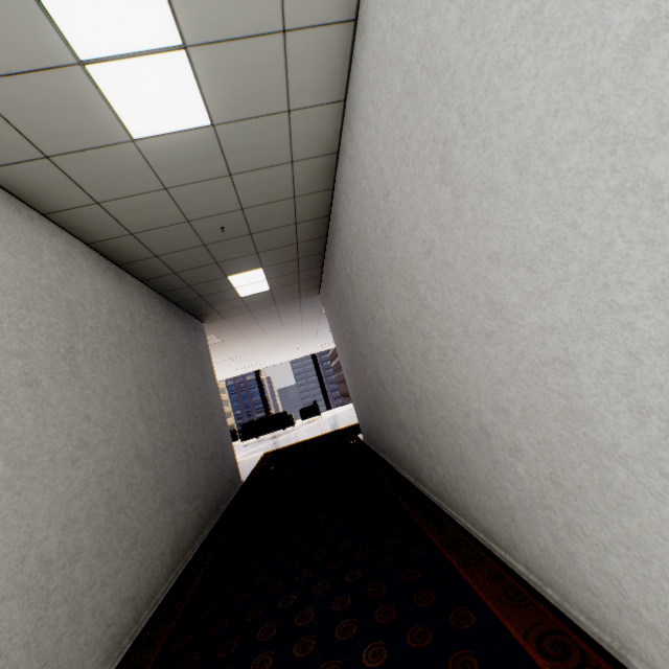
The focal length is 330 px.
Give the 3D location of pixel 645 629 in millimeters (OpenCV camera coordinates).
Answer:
(958, 910, 1030)

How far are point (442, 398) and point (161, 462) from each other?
2.72 m

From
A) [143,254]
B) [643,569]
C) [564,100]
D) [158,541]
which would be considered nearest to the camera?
[564,100]

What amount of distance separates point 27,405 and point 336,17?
2672 mm

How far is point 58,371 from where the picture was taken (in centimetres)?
218

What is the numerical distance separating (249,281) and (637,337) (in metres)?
4.67

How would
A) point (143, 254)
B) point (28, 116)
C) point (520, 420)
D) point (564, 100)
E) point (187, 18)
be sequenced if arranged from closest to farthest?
point (564, 100)
point (520, 420)
point (187, 18)
point (28, 116)
point (143, 254)

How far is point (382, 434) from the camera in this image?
4.37 metres

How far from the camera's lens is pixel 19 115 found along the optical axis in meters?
1.74

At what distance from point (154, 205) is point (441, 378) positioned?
2587 millimetres

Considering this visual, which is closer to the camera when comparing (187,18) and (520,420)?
(520,420)

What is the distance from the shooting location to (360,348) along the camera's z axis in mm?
4215

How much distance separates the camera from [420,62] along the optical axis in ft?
4.41

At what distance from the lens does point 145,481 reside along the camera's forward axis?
9.32 feet

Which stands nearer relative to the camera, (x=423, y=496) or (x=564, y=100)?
(x=564, y=100)

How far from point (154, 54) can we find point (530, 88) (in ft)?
5.77

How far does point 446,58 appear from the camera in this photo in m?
1.19

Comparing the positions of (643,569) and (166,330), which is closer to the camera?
(643,569)

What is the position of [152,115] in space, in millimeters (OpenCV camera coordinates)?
(-1068, -1282, 1958)

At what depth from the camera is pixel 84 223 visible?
2.68 metres

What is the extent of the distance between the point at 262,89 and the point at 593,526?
8.64 ft

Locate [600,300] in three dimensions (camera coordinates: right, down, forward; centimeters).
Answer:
(70, -9, 87)

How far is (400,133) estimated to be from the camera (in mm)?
1664
